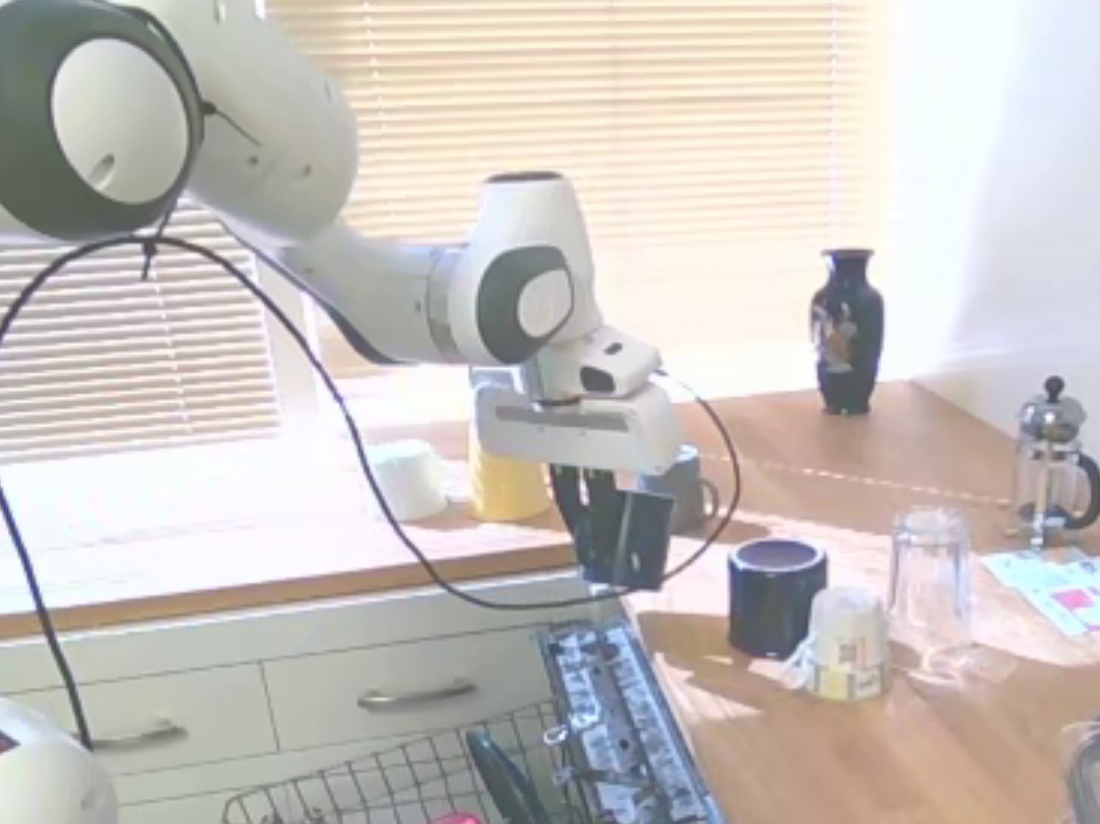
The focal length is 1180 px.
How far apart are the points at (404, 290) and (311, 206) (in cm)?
19.3
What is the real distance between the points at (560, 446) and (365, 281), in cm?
22.9
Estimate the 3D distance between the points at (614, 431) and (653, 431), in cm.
4.0
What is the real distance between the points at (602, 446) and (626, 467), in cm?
2.8
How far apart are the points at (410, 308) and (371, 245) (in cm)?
6.8
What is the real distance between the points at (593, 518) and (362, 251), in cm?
31.6
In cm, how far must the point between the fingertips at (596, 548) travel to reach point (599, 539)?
2.6
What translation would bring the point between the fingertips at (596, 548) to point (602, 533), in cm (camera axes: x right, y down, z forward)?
0.7, -1.3, -2.8
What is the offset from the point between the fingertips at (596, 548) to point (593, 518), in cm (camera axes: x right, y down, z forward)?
-0.1, -2.7, -3.4
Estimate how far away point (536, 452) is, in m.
1.075
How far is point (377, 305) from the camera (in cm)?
91.6
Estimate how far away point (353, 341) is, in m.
0.945
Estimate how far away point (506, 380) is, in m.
1.062
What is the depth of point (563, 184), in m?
0.939
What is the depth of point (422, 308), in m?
0.895
